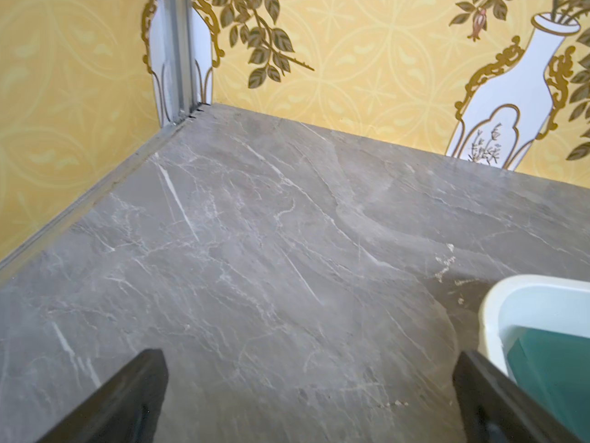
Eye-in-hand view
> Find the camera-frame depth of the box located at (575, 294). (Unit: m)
0.195 m
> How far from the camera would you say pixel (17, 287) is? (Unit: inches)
9.4 in
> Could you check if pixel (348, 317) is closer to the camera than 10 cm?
No
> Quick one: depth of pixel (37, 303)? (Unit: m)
0.232 m
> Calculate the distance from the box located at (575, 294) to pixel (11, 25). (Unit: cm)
46.9 cm
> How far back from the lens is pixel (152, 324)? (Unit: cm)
23.1 cm
